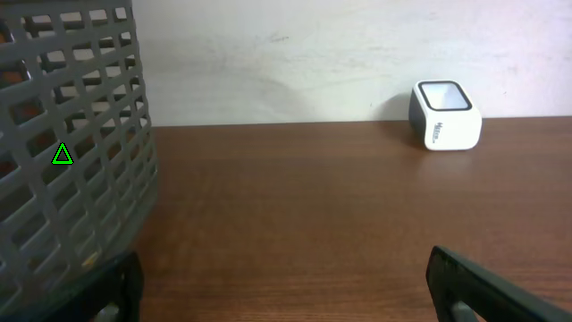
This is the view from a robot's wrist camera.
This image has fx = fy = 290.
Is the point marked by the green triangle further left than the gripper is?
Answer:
Yes
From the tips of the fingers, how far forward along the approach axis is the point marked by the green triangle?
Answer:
12.1 cm
